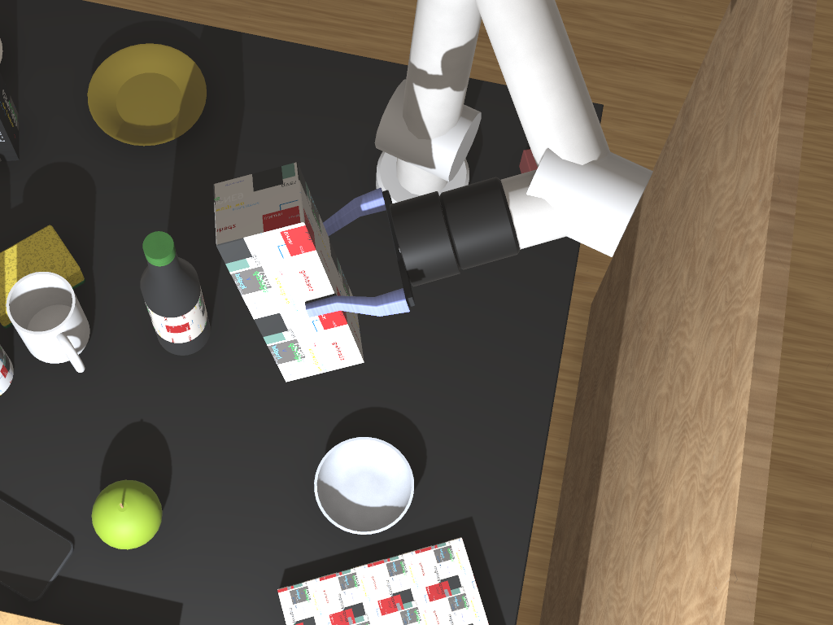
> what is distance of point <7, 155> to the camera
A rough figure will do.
1.6 meters
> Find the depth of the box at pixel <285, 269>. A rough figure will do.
1.1 meters
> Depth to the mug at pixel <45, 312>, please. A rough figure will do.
1.5 meters
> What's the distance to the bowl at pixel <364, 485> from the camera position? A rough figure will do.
1.5 meters
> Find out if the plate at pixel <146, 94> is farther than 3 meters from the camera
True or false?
false
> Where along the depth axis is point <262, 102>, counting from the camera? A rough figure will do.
1.6 meters
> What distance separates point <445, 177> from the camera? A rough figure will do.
1.5 meters
